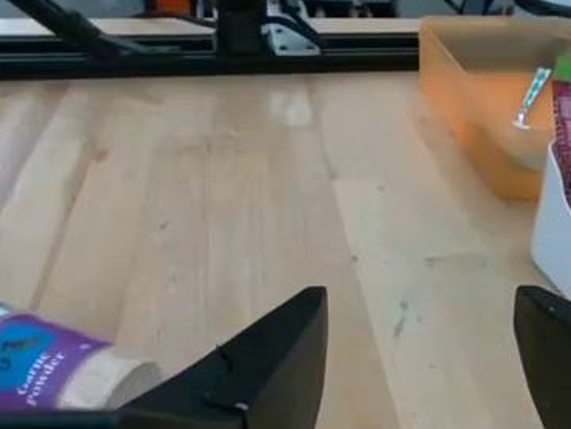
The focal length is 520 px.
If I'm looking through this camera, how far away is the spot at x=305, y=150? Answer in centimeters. The spot at x=305, y=150 sits about 44.7 cm away.
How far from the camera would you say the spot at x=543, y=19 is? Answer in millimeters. Around 541 mm.
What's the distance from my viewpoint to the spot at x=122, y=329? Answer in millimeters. Around 302 mm.
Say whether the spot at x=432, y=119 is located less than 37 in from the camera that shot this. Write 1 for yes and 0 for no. 1
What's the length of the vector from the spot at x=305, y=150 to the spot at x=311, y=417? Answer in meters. Straight line: 0.370 m.
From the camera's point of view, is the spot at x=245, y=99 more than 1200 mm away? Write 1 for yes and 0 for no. 0
